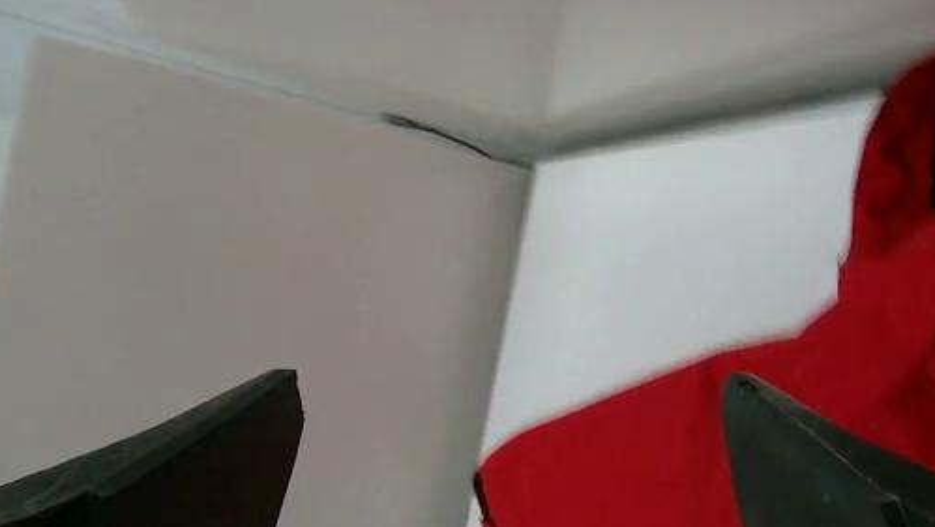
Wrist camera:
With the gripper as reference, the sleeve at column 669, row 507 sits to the right.
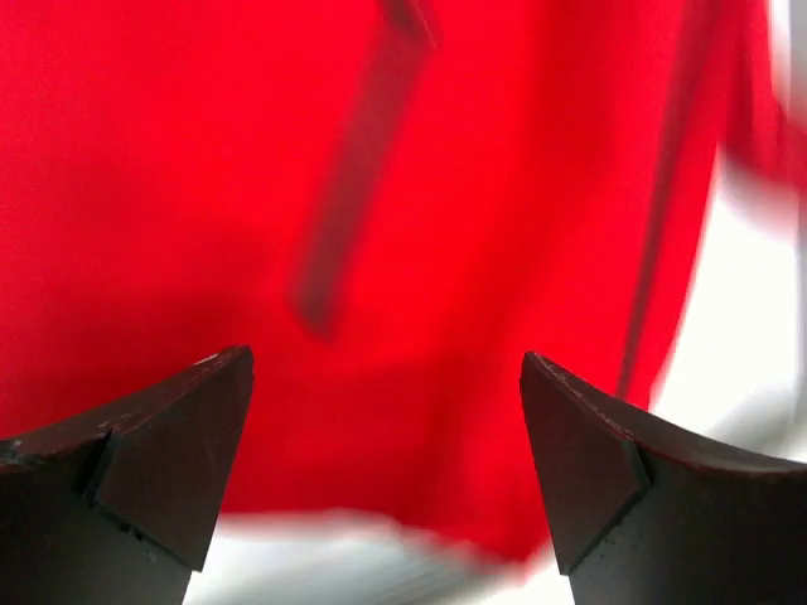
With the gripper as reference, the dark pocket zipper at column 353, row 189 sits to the left.
